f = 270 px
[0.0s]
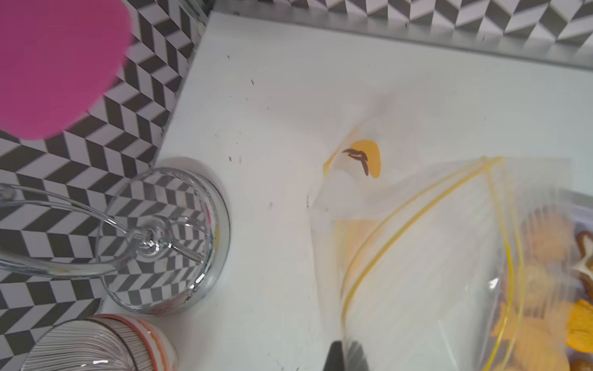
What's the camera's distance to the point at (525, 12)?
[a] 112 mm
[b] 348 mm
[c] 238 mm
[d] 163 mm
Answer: c
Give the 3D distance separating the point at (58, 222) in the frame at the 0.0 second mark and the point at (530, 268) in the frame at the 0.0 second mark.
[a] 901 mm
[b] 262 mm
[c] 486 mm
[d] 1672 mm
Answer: c
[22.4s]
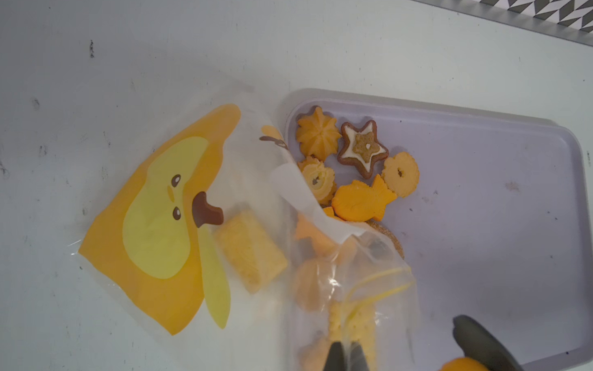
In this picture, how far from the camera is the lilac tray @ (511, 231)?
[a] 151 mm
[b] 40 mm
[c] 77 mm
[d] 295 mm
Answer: d
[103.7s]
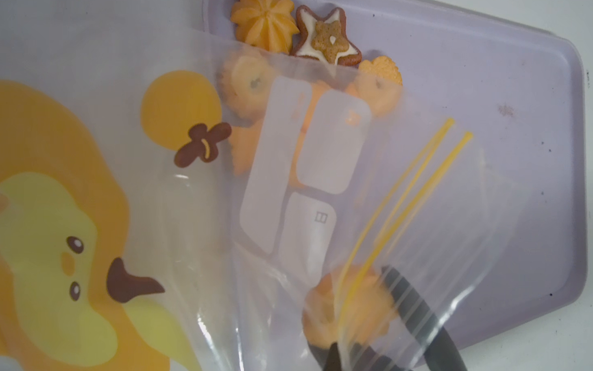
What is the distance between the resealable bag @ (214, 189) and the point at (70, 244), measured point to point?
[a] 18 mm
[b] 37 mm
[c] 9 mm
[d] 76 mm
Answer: d
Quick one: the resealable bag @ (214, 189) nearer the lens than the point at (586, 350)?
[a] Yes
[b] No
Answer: a
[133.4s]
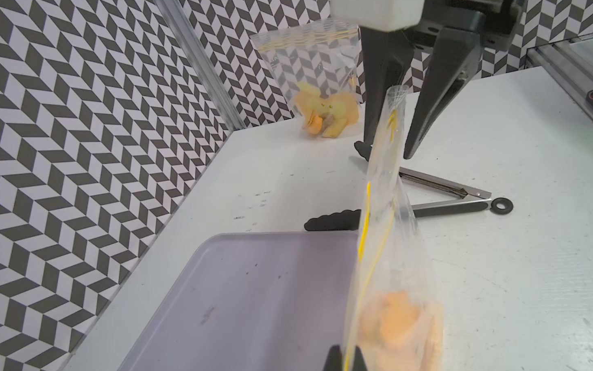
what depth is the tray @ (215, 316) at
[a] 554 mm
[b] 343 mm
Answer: b
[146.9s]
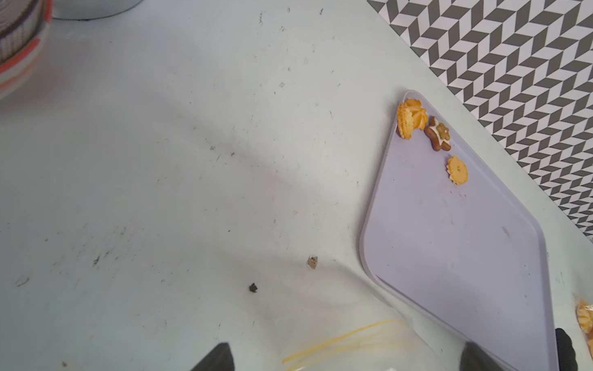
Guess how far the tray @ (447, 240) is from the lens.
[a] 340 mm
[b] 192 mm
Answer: a
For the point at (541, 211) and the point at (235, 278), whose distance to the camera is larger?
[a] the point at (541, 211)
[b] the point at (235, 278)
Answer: a
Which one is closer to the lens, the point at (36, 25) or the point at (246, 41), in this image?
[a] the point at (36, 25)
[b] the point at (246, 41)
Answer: a
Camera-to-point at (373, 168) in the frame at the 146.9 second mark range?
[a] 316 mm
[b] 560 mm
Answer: a
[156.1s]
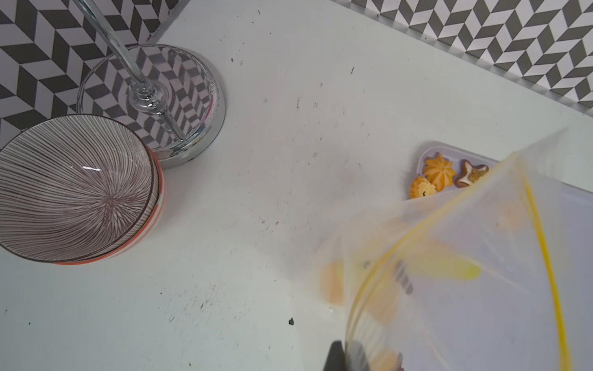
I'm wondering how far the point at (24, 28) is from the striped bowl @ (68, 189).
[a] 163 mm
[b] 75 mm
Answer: a
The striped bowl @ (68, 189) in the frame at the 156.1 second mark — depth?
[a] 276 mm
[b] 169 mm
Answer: a
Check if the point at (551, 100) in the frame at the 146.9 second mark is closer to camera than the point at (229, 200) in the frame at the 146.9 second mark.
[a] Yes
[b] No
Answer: b
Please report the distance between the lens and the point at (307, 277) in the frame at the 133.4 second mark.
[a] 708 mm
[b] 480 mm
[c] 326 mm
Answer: c
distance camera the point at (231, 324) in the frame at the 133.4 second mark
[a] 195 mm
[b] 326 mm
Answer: b
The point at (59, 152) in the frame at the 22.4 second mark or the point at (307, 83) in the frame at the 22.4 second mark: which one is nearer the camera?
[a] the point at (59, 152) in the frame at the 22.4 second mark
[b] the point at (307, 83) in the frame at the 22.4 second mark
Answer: a
